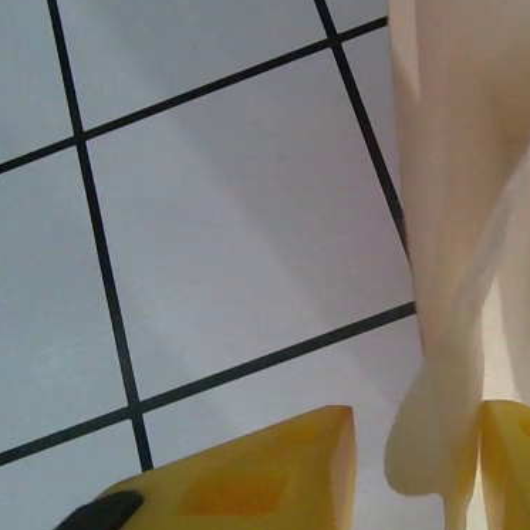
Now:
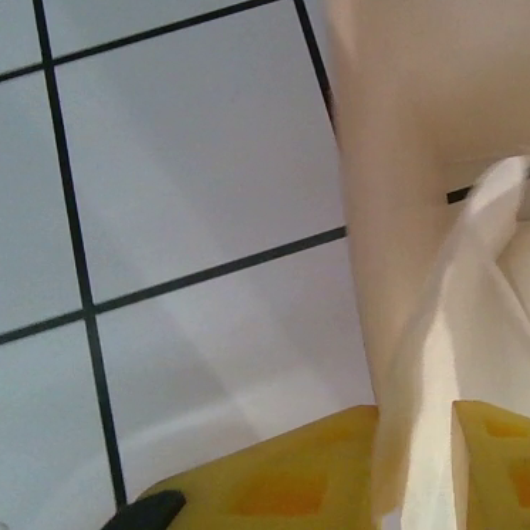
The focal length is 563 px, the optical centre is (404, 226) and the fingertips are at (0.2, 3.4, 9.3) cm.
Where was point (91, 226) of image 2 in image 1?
[132, 312]
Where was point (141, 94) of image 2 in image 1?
[180, 163]
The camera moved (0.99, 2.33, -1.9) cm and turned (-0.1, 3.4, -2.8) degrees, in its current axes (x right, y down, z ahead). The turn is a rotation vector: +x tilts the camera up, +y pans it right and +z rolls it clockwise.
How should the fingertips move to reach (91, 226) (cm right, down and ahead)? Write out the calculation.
In image 1: (132, 312)
Lens distortion: small
Without the rotation = (132, 312) rotated by (0.1, -3.4, 2.8) degrees = (86, 299)
Parallax in y = 299 - 226 = 73 px
Pixels from centre = 299 - 226 = 73 px
Depth = (focal length * move down - pixels from centre * move ahead) / parallax = (563 * 2.33 - 73 * (-1.9)) / 73 = (1311.79 - (-138.7)) / 73 = 1450.49 / 73 = 19.9 cm
Right of the camera = (x - centre x) * depth / focal length = (91 - 404) * 19.9 / 563 = -11.1 cm
Down from the camera = (y - centre y) * depth / focal length = (226 - 226) * 19.9 / 563 = 0.0 cm
Offset = (right, down, depth) - fingertips = (-11.1, 0.0, 19.9) - (0.2, 3.4, 9.3) = (-11.3, -3.4, 10.6) cm
Would closing now pinch that exact spot? no
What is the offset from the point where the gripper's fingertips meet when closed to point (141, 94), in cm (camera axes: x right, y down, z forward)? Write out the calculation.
In image 1: (180, 163)
Lens distortion: small
Without the rotation = (180, 163) rotated by (0.1, -3.4, 2.8) degrees = (144, 148)
Parallax in y = 148 - 94 = 54 px
Pixels from centre = 148 - 226 = -78 px
Depth = (focal length * move down - pixels from centre * move ahead) / parallax = (563 * 2.33 - (-78) * (-1.9)) / 54 = (1311.79 - 148.2) / 54 = 1163.59 / 54 = 21.5 cm
Right of the camera = (x - centre x) * depth / focal length = (141 - 404) * 21.5 / 563 = -10.0 cm
Down from the camera = (y - centre y) * depth / focal length = (94 - 226) * 21.5 / 563 = -5.0 cm
Offset = (right, down, depth) - fingertips = (-10.0, -5.0, 21.5) - (0.2, 3.4, 9.3) = (-10.2, -8.4, 12.2) cm
Would closing now pinch that exact spot? no
